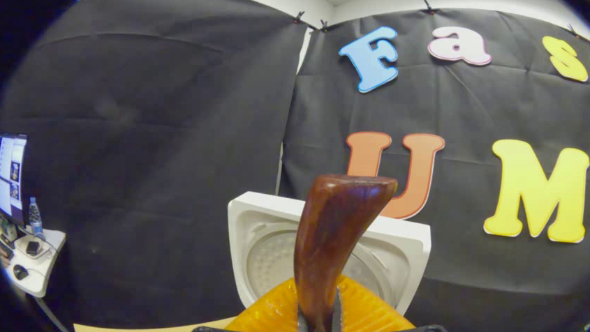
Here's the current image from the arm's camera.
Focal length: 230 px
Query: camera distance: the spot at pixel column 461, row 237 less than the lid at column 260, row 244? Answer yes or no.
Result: No.
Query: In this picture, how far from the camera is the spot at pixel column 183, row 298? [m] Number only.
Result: 0.660
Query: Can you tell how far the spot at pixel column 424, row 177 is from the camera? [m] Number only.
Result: 0.572
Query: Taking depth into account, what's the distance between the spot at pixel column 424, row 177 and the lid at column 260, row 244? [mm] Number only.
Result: 535
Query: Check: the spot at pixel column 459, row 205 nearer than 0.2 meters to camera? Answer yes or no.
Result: No.
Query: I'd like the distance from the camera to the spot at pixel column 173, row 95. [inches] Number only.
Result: 31.8
